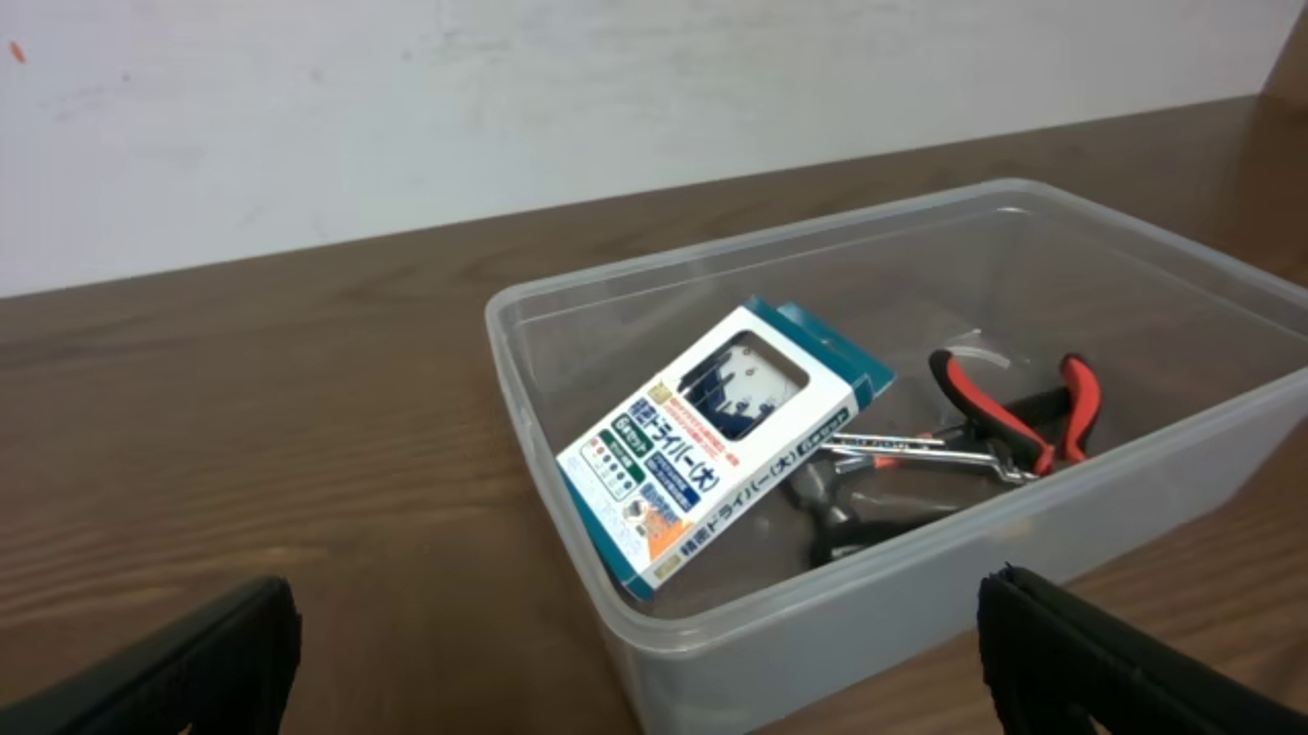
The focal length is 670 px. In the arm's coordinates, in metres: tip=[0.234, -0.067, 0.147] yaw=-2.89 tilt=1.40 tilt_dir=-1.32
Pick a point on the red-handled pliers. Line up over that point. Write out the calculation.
Red-handled pliers: pixel (1033, 450)
Where the gripper would land: below the image
Offset right in the image ≈ 0.173 m
Offset up in the image ≈ 0.169 m
Image right, in the arm's axes = (cos(yaw), sin(yaw)) = (cos(-2.89), sin(-2.89)) = (-0.969, -0.249)
Image up, in the arm's axes = (-sin(yaw), cos(yaw)) = (0.249, -0.969)
Move = offset right · image right + offset up · image up = 0.173 · (-0.969, -0.249) + 0.169 · (0.249, -0.969) = (-0.126, -0.207) m
Goal = tip + move = (0.234, -0.067) + (-0.126, -0.207) = (0.108, -0.274) m
Distance to move = √((-0.126)² + (-0.207)²) = 0.242 m
Lined up before the move (within 0.02 m)? 0.242 ≥ 0.02, so no
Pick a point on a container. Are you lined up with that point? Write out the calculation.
Container: pixel (996, 268)
Where the gripper would land: below the image
Offset right in the image ≈ 0.199 m
Offset up in the image ≈ 0.297 m
Image right, in the arm's axes = (cos(yaw), sin(yaw)) = (cos(-2.89), sin(-2.89)) = (-0.969, -0.249)
Image up, in the arm's axes = (-sin(yaw), cos(yaw)) = (0.249, -0.969)
Move = offset right · image right + offset up · image up = 0.199 · (-0.969, -0.249) + 0.297 · (0.249, -0.969) = (-0.119, -0.337) m
Goal = tip + move = (0.234, -0.067) + (-0.119, -0.337) = (0.115, -0.404) m
Distance to move = √((-0.119)² + (-0.337)²) = 0.357 m
Lined up (within 0.02 m)? 0.357 ≥ 0.02, so no
